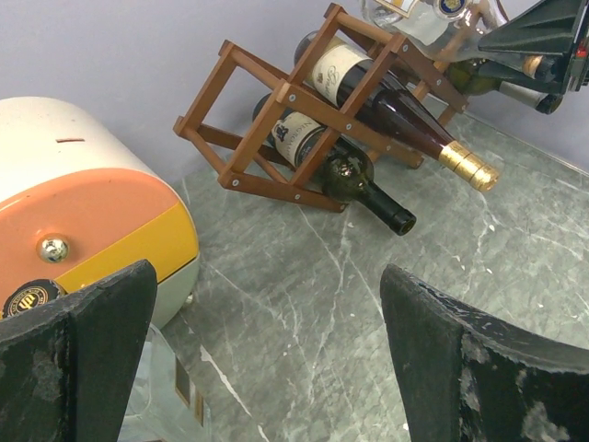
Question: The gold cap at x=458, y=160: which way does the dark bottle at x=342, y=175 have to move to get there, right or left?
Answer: right

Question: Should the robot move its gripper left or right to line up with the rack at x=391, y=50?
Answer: right

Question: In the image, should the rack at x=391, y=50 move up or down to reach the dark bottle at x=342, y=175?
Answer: down

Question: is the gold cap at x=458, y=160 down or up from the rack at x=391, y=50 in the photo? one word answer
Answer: down

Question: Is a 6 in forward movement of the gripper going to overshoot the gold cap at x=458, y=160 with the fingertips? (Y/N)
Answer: N

